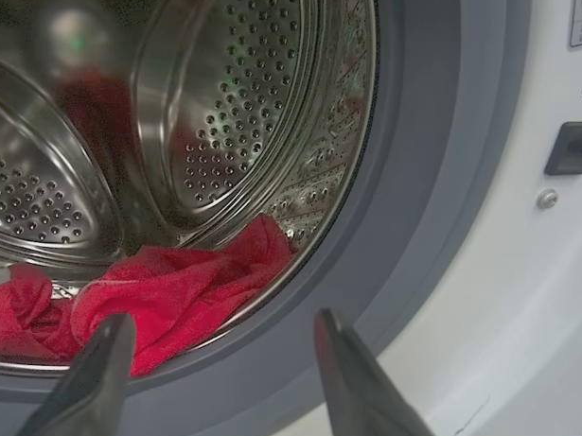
**Point [394, 228] and the grey gasket at [431, 205]: distance? Use mm. Reply in plain English.**
approx 24 millimetres

**Which is the closer of the two, point [502, 71] or the clothes at [173, 293]? Reply in plain English.**
Point [502, 71], by the look of it.

**Quick one: depth of the grey gasket at [431, 205]? Use mm. Reply in plain English.**
I'd say 195 millimetres.

